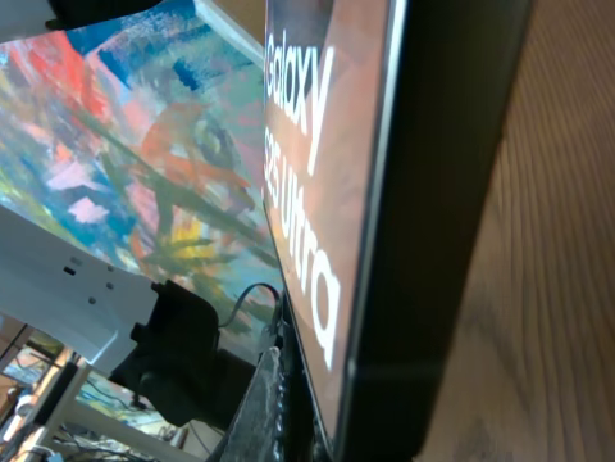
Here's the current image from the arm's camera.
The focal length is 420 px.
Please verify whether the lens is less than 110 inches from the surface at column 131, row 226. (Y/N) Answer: Y
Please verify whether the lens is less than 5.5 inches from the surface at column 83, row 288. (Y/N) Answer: N
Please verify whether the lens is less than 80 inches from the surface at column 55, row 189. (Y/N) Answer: Y
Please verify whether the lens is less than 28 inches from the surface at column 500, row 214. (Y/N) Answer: Y
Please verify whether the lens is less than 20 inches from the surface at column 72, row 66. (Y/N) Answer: N
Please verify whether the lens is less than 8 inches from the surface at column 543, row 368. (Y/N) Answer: N
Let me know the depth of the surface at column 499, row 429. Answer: The surface at column 499, row 429 sits about 9.5 inches away.
